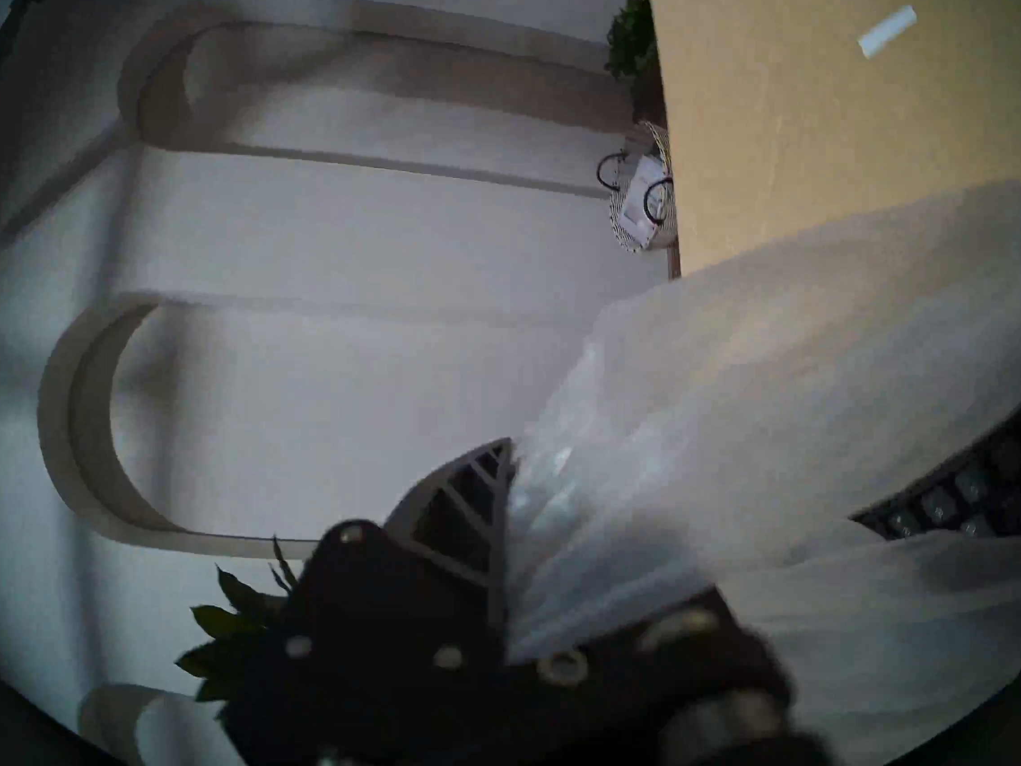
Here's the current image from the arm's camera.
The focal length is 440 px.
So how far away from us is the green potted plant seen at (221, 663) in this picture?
828 mm
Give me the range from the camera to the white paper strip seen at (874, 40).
215 mm
